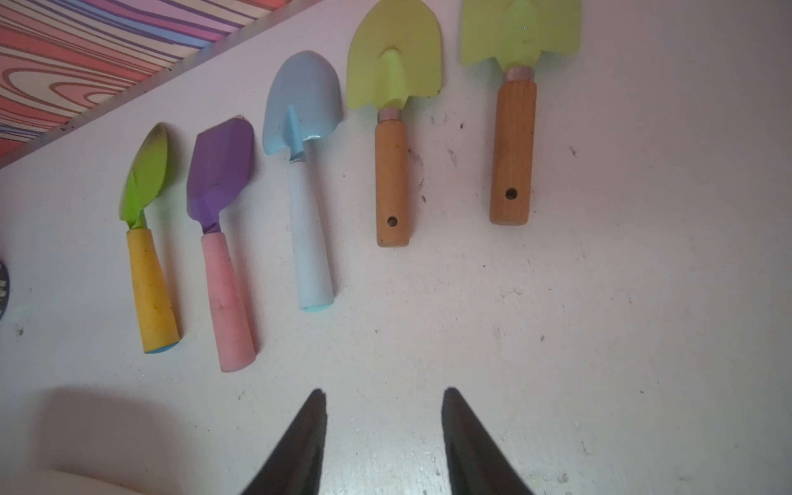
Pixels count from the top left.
Where does the purple shovel near (x=224, y=143) sit laterally compared with the fingertips?
=> Lining my fingers up with the purple shovel near (x=224, y=143) takes a sideways move of 0.137 m left.
How much reach is still needed along the approach axis to get level with the yellow-green shovel near (x=510, y=29)?
=> The gripper's remaining advance to be level with the yellow-green shovel near (x=510, y=29) is 0.153 m.
What two moves in the plane perpendicular to the gripper's axis would put the TCP in line with the blue shovel near (x=303, y=102)?
=> In the plane at right angles to the fingers, the tool must move to align with the blue shovel near (x=303, y=102) by 0.062 m left and 0.086 m up.
